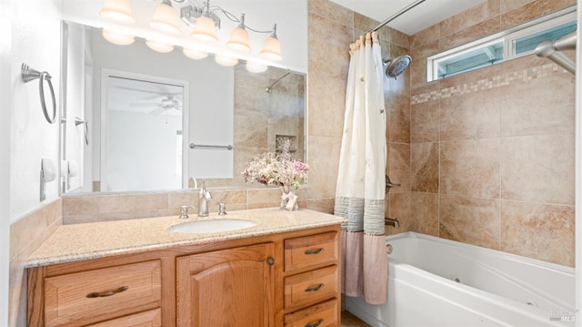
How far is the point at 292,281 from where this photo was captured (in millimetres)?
1425

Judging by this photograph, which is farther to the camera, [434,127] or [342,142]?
[434,127]

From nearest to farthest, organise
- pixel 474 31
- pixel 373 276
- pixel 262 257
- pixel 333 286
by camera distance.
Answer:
pixel 262 257, pixel 333 286, pixel 373 276, pixel 474 31

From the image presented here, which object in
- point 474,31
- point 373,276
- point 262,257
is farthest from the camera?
point 474,31

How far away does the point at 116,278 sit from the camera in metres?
1.04

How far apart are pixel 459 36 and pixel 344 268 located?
2.19m

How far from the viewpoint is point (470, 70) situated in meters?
2.32

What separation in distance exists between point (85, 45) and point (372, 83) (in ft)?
5.83

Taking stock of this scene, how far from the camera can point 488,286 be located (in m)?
2.09

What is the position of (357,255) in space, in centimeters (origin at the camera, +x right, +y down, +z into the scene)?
(49, 67, 203)

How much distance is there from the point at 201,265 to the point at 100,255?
370mm

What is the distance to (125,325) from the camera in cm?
105

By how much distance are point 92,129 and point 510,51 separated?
2881 millimetres

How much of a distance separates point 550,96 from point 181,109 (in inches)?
96.9

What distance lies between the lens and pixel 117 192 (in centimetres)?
153

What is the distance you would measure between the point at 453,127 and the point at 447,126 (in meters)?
0.05

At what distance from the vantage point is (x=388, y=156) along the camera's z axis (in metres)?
2.65

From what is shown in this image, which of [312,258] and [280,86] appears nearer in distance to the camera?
[312,258]

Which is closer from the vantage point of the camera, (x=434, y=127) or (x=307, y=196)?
(x=307, y=196)

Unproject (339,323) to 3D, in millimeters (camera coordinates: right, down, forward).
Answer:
(287, 946, 1637)

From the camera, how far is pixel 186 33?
170cm

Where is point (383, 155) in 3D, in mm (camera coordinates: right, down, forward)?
(659, -58, 1979)

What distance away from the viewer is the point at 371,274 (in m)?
1.92
